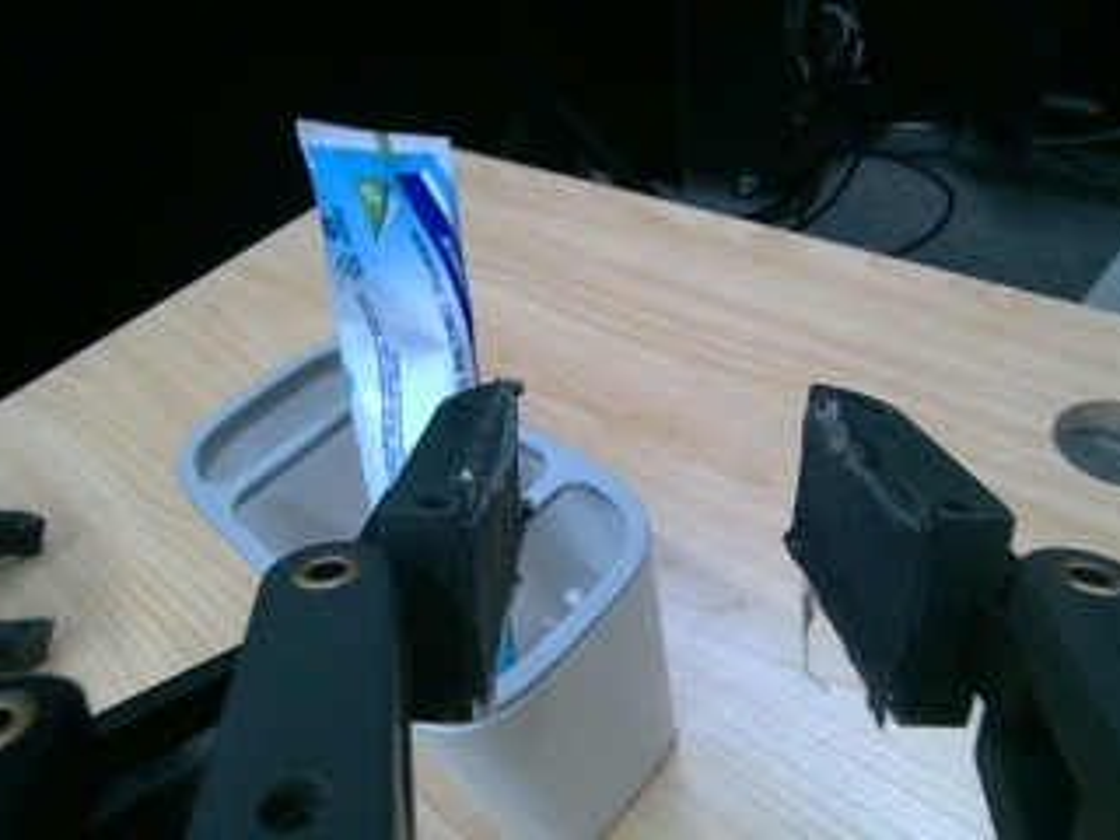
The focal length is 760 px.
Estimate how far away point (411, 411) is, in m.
0.208
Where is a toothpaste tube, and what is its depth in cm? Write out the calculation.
Pixel: (379, 173)
Edges: (335, 311), (466, 287)
Span in pixels = sqrt((466 - 335)**2 + (311 - 287)**2) = 133 px
Real span ~ 3.7 cm
Distance from the camera = focal length * real span / span in pixels = 760 * 3.7 / 133 = 21.1 cm
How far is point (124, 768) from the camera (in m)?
0.063
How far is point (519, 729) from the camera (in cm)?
17.0
